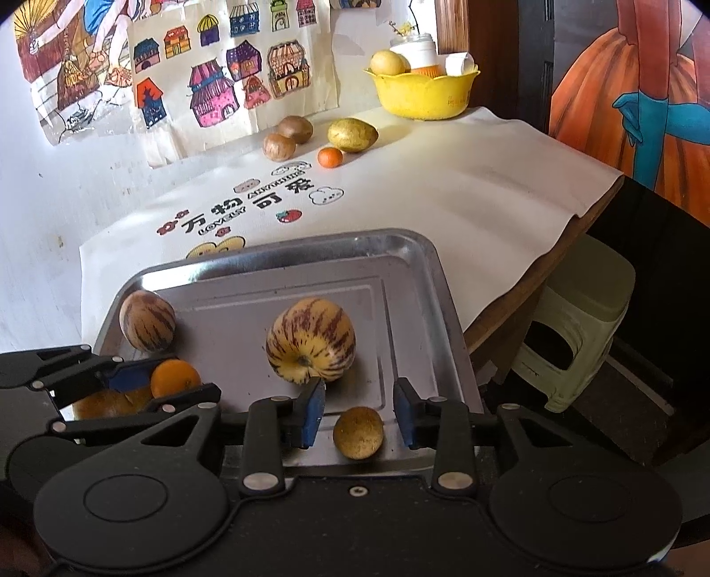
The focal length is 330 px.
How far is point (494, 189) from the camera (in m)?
0.350
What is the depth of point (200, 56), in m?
0.361
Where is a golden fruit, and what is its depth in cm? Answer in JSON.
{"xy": [358, 433], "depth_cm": 16.3}
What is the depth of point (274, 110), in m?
0.494
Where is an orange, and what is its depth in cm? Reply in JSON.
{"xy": [173, 375], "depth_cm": 17.7}
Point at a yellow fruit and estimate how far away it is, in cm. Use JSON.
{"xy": [311, 337], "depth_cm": 17.6}
